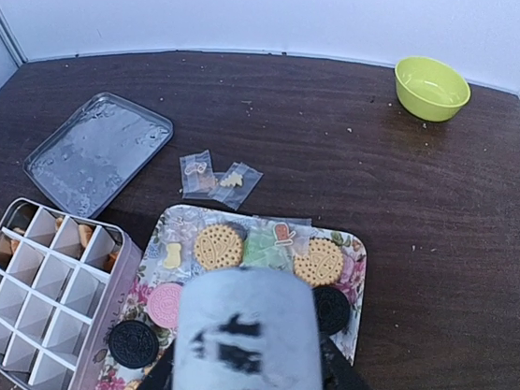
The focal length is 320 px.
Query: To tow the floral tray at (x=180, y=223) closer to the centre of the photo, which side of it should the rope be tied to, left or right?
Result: right
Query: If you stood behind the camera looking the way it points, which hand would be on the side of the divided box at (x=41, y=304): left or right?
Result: left
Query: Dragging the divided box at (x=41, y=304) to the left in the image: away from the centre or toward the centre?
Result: away from the centre
